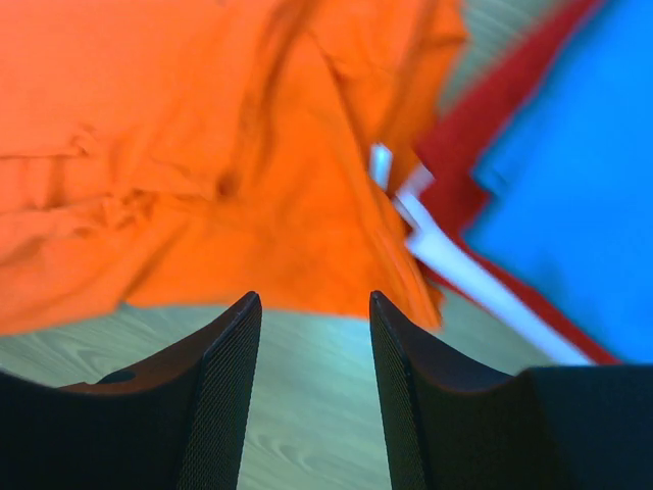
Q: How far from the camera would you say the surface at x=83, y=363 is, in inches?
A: 12.6 in
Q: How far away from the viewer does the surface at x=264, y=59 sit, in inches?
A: 9.7 in
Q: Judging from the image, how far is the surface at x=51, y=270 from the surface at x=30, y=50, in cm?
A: 15.2 cm
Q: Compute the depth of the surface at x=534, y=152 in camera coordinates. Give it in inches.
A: 6.2 in
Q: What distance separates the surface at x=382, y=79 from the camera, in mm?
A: 242 mm
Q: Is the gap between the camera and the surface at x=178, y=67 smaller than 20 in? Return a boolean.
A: true
